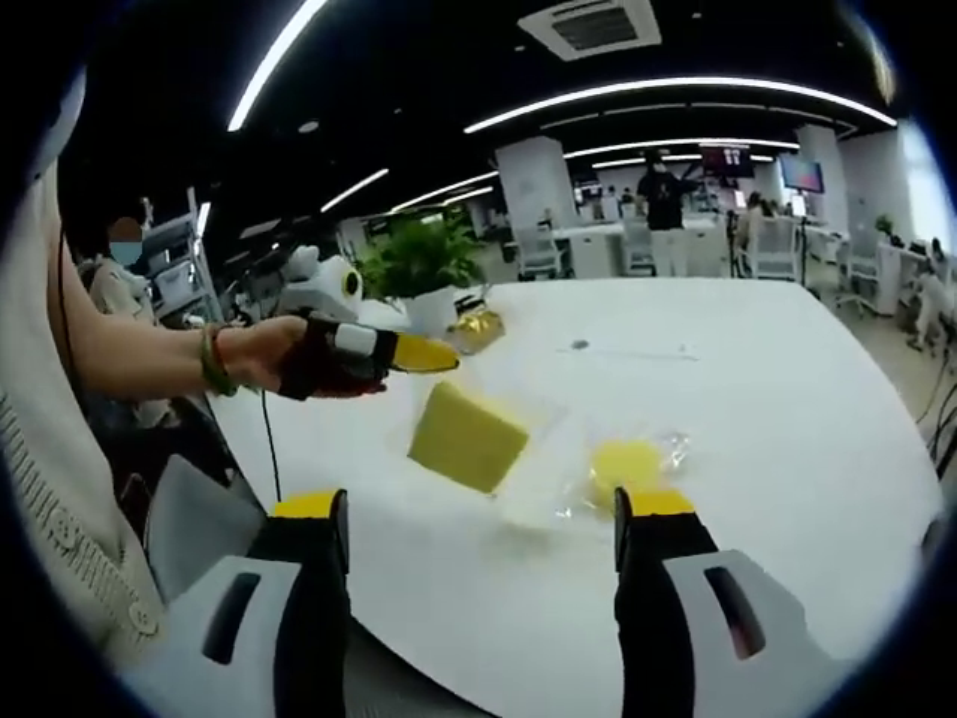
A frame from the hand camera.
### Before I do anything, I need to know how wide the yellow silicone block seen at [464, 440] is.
8.1 cm or so.

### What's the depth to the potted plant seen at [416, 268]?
I'd say 81.2 cm.

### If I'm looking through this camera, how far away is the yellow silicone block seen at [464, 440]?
24.2 cm or so.

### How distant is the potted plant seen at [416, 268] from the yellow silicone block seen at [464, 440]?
66.2 cm

